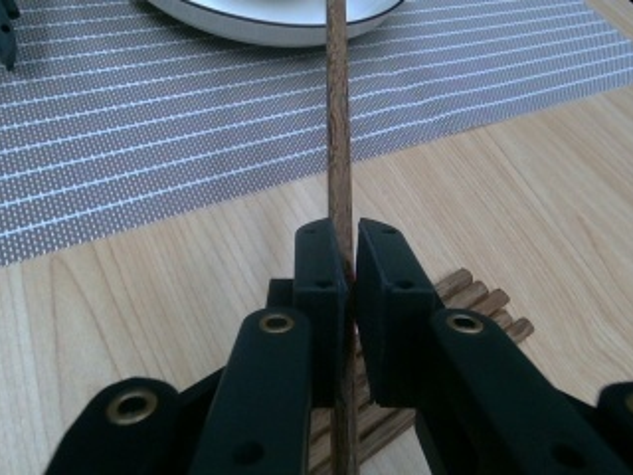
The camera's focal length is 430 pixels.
**What's farther from the viewpoint: the spot at (392,396) or the spot at (495,105)?**
the spot at (495,105)

**Identify whichever of the spot at (404,414) and the spot at (173,24) lies farther from the camera.**
the spot at (173,24)

**the spot at (281,321) vs the spot at (129,228), which is further away**
the spot at (129,228)

**I'm checking: the spot at (398,123) further than 0.1 m from the camera?**
yes

